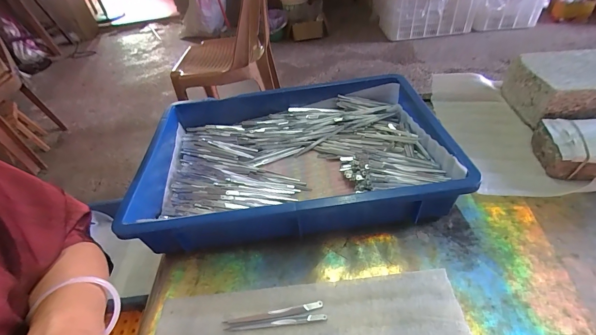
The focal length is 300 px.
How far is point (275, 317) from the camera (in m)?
0.313
